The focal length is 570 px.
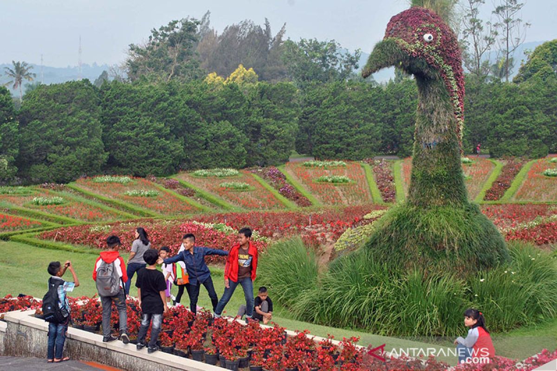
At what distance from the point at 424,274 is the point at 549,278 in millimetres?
2316

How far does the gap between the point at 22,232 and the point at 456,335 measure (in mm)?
14497

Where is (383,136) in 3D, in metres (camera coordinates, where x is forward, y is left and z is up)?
(39.72, -7.27, 3.39)

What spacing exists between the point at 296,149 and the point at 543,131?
16000 millimetres

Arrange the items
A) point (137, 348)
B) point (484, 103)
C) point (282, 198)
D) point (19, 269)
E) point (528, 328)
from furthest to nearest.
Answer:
point (484, 103) → point (282, 198) → point (19, 269) → point (528, 328) → point (137, 348)

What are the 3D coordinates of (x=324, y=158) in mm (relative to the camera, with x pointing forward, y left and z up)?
(37156, -2987, 1726)

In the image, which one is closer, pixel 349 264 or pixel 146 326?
pixel 146 326

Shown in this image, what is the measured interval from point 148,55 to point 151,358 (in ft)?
163

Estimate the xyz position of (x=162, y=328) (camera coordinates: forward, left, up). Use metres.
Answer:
(7.52, 1.52, -1.87)

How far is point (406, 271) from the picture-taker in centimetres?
878

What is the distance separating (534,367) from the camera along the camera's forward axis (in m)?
5.66

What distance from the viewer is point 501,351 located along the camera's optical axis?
7449 mm

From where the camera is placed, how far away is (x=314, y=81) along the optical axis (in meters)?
44.1

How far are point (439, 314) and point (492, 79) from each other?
146 ft

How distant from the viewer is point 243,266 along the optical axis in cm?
816

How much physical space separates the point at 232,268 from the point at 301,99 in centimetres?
4028

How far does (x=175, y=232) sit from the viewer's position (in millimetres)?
15602

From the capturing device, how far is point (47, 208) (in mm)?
21516

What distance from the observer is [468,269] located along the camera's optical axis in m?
8.72

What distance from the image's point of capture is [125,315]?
7.28m

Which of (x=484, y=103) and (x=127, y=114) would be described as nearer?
(x=127, y=114)

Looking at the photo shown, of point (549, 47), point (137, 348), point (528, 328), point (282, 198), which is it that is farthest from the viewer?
point (549, 47)

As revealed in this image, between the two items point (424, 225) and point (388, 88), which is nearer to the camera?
point (424, 225)
